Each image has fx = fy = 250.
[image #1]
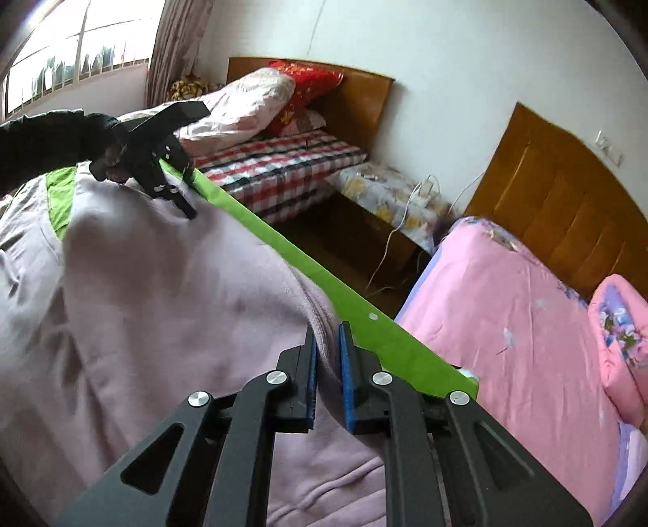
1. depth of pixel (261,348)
About 18.7 cm.
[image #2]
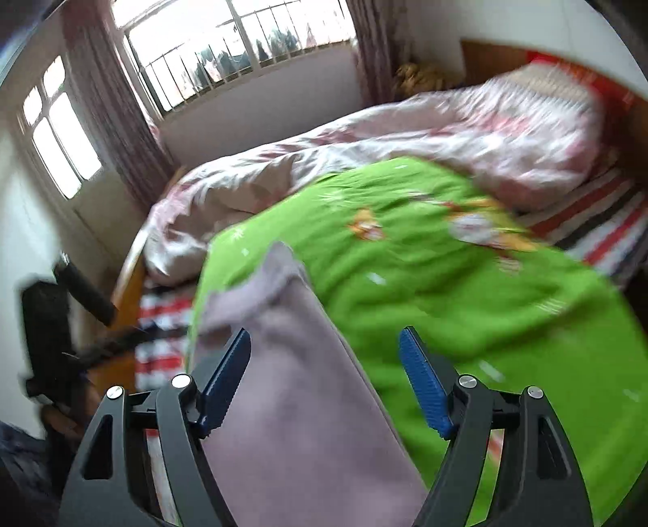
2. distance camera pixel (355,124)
About 78.5 cm.
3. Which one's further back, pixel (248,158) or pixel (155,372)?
Pixel (248,158).
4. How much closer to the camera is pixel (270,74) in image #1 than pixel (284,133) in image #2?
55.5 cm.
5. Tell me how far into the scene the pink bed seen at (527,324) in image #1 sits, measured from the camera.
About 48.3 cm.
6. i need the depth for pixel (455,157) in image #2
About 50.8 cm.
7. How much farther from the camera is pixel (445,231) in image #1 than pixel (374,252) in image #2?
79.8 cm.
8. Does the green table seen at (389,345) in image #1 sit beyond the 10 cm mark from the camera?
Yes.
